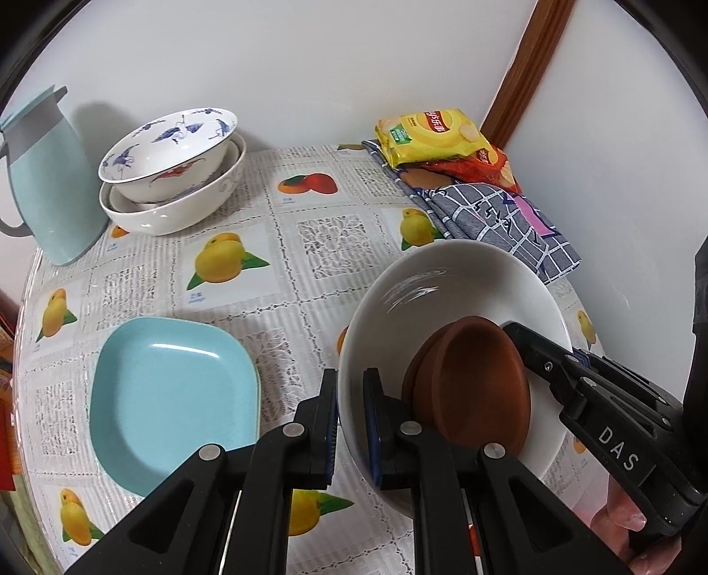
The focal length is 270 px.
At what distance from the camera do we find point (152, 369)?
17.7cm

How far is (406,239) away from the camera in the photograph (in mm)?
330

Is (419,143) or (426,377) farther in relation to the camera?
(419,143)

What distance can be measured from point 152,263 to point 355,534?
0.33 m

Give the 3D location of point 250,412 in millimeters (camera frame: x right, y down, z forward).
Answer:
(-71, 75, 178)

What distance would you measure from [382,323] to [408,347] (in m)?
0.02

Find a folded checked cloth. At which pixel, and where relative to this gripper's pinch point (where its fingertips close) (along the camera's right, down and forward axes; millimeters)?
(500, 221), offset (226, -163, 216)

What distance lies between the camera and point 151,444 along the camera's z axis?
0.503 ft

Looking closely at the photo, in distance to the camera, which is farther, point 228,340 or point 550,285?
point 550,285

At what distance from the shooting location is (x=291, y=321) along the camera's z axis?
245 millimetres

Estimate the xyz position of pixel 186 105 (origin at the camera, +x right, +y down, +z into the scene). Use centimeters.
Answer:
(-23.5, -29.2, 25.6)

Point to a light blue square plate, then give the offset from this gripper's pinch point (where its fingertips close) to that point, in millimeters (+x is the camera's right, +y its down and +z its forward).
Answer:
[173,398], offset (-141, 38, 45)

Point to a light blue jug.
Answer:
[49, 177]

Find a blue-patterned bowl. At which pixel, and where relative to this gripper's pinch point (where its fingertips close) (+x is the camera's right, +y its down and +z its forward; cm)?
(168, 146), offset (-25.3, -26.1, 13.7)

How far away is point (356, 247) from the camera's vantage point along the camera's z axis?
1.001 ft

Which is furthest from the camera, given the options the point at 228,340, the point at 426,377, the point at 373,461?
the point at 228,340

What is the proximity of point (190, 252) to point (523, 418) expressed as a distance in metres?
0.32

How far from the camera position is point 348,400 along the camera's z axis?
0.09 m

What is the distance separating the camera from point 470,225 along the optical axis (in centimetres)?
30.1

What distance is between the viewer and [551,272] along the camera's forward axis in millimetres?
345

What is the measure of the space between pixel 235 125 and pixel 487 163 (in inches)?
16.19

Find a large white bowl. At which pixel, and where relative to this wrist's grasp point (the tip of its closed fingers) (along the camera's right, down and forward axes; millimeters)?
(443, 288), offset (45, -44, -6)
